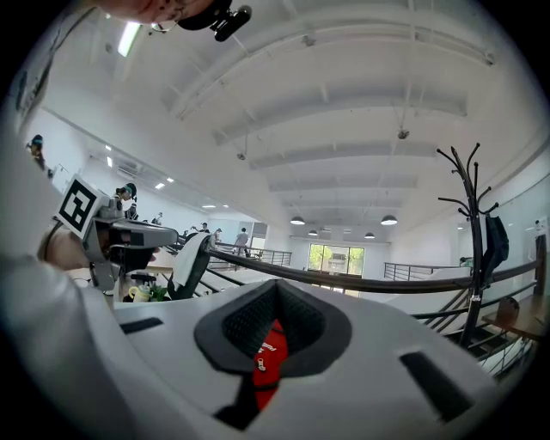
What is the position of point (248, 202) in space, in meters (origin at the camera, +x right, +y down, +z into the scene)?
(-1.060, -0.549, 4.776)

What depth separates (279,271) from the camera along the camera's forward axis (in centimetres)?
95.0

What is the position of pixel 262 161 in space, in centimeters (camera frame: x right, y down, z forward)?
(-47.5, -180.2, 404.0)

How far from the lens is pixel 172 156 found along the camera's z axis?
2.31 metres

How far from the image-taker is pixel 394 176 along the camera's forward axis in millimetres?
3185

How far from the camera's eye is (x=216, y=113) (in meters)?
2.25

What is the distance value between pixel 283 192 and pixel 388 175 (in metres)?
3.92

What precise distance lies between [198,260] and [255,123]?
292.0 centimetres

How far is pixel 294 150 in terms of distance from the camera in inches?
134.14

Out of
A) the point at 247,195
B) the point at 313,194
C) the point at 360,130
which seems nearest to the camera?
the point at 360,130

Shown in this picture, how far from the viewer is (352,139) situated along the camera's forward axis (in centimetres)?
257.8

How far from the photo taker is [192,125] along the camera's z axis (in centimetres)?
237.5

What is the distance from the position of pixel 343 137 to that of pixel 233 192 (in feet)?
11.61

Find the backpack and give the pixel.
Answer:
(268, 357)

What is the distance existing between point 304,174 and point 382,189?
2832mm

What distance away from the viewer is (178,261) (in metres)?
0.92

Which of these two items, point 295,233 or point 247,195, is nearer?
point 247,195

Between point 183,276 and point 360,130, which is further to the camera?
point 360,130
